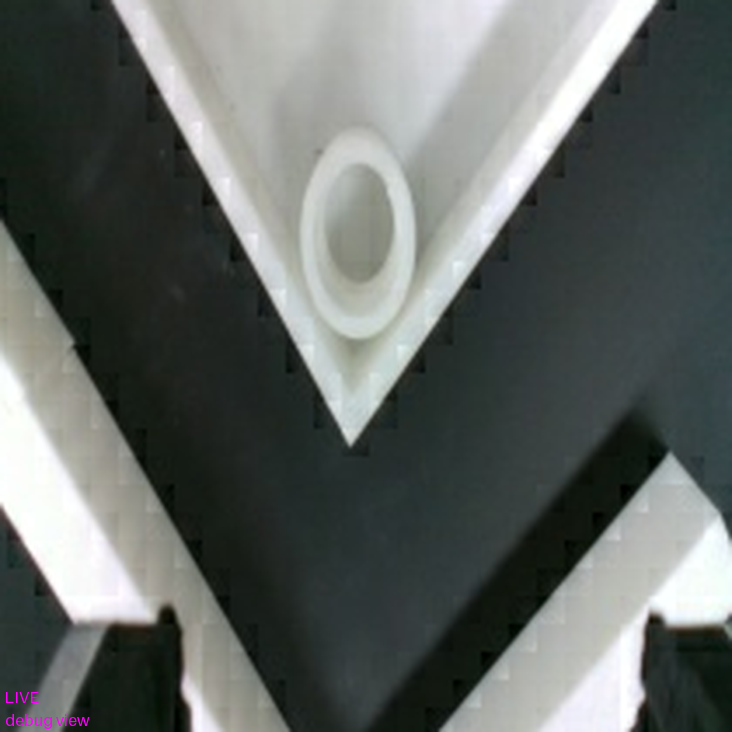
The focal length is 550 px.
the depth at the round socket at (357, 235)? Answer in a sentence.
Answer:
The distance from the camera to the round socket at (357, 235) is 183 millimeters.
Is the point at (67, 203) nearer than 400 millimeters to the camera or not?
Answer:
Yes.
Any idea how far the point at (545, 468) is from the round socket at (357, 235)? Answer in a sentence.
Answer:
In the real scene, the point at (545, 468) and the round socket at (357, 235) are separated by 83 millimeters, point to point.
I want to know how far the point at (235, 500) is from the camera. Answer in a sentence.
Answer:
Measured from the camera, the point at (235, 500) is 198 millimeters away.
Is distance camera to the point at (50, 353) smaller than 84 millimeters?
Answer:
No.
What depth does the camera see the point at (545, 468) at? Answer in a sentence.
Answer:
The z-distance from the camera to the point at (545, 468) is 199 millimeters.
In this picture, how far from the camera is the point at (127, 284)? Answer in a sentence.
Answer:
The camera sees the point at (127, 284) at a depth of 184 millimeters.
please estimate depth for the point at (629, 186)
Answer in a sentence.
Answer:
The camera depth at the point at (629, 186) is 183 millimeters.
